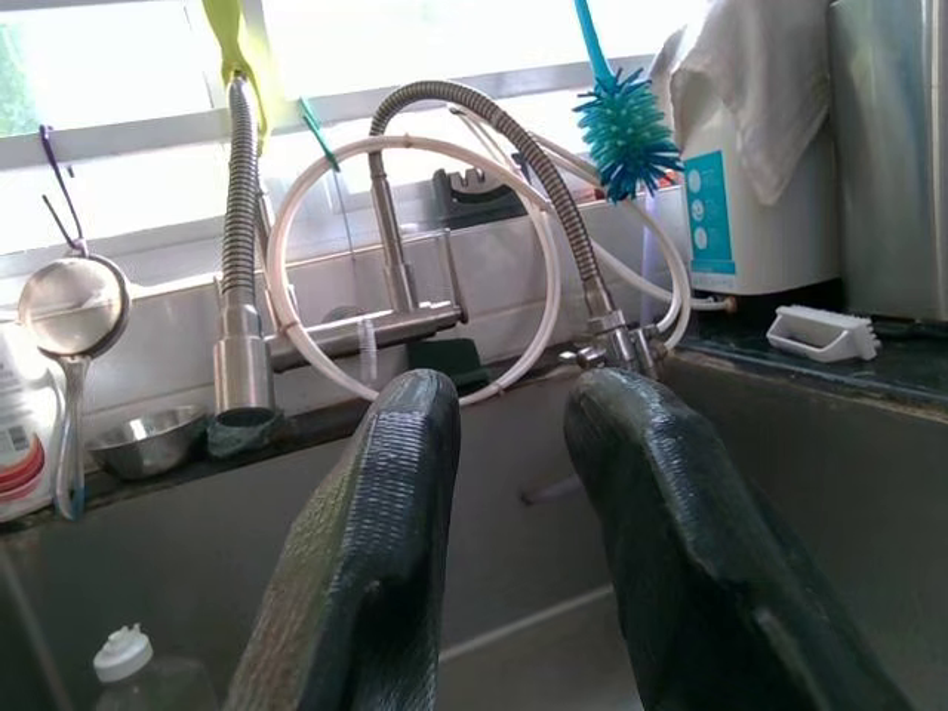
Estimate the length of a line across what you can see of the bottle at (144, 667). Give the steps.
Real size ~ 6.5 cm
Endpoints: (94, 667), (202, 667)
Apparent size = 202 - 94 = 108 px
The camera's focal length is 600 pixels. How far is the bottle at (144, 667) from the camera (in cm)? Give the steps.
Distance = focal length * real size / apparent size = 600 * 6.5 / 108 = 36.1 cm
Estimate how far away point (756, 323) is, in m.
0.492
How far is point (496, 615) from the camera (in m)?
0.520
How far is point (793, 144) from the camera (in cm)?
44.0
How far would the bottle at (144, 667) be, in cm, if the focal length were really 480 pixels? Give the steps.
Distance = focal length * real size / apparent size = 480 * 6.5 / 108 = 28.9 cm
